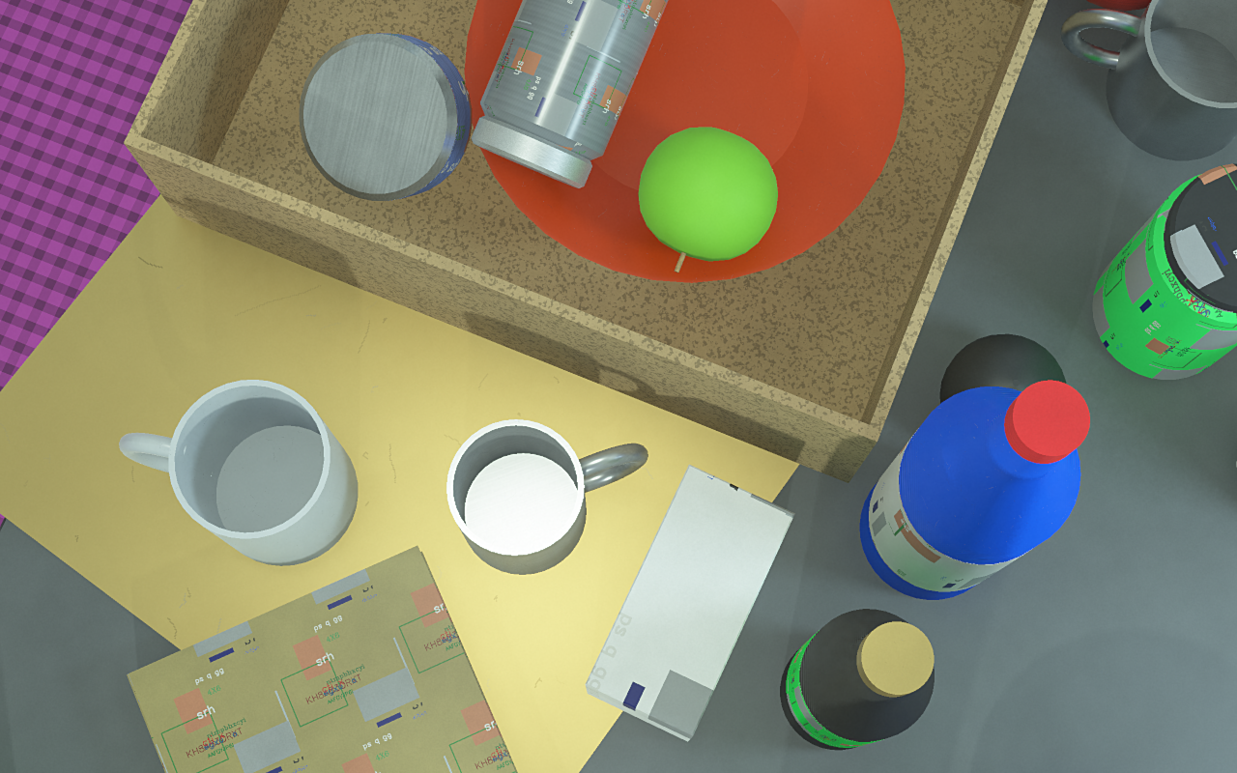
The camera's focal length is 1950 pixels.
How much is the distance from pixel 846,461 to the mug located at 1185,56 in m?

0.319 metres.

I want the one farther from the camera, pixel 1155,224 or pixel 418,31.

Pixel 418,31.

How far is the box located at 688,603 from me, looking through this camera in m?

0.963 metres.

